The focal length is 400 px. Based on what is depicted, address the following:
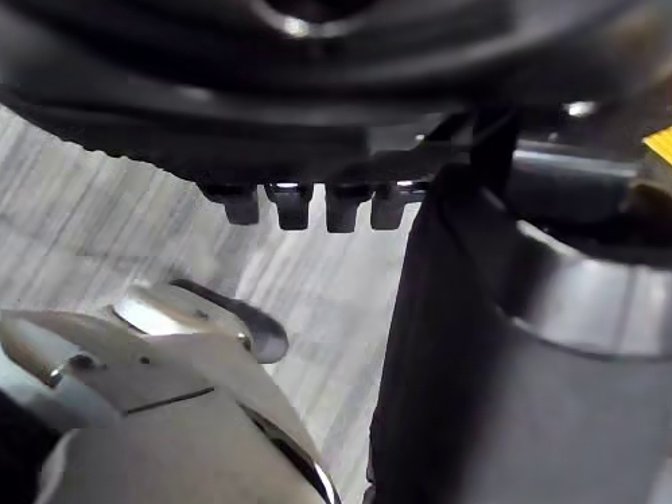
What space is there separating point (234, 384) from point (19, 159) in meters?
0.53

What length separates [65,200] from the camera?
1.740 ft

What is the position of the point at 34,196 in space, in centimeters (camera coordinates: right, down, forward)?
(-40.3, -7.5, 52.4)

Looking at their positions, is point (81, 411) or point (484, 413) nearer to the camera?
point (484, 413)

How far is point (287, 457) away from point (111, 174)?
1.693 ft

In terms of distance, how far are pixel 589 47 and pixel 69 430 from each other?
0.13 m

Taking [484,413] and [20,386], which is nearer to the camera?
[484,413]

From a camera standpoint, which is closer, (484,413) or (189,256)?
(484,413)

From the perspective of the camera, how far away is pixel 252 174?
0.09 m

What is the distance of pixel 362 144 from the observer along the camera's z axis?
6.5 cm

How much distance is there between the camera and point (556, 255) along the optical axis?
0.146ft

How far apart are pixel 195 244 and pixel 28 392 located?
470 millimetres

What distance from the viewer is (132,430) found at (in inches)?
4.41

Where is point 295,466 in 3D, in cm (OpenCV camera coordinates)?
(-1.5, 8.1, 15.1)

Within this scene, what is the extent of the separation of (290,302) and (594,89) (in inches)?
22.50

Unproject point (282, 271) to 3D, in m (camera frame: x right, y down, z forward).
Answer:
(-0.080, 0.029, 0.595)

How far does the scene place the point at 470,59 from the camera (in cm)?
4.6

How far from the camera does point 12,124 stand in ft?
1.68

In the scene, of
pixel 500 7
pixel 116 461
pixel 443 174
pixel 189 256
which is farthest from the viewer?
pixel 189 256

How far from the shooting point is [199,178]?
0.09 metres

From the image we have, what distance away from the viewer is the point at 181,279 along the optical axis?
0.57 metres

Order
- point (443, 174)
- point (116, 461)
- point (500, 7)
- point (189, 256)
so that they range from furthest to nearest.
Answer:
point (189, 256) > point (116, 461) > point (443, 174) > point (500, 7)

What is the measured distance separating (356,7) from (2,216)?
652 mm
